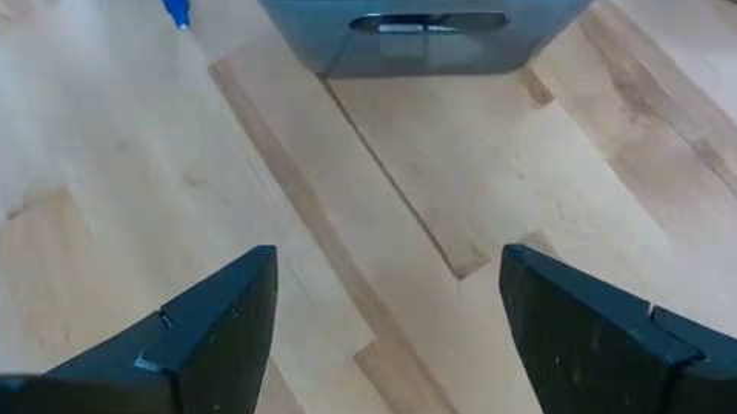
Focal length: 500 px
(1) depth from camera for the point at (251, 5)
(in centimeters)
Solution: 25.2 centimeters or so.
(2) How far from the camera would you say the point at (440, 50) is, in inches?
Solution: 8.2 inches from the camera.
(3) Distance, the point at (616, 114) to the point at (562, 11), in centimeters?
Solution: The distance is about 7.7 centimeters.
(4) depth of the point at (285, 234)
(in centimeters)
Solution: The camera is 23.2 centimeters from the point at (285, 234).
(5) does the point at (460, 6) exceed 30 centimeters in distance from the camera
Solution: no
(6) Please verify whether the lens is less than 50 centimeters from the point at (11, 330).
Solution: yes
